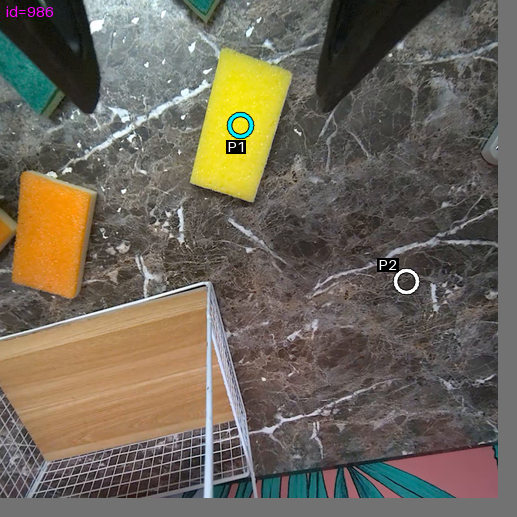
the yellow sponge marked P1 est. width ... 6.8 centimetres.
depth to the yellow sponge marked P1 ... 26.6 centimetres.
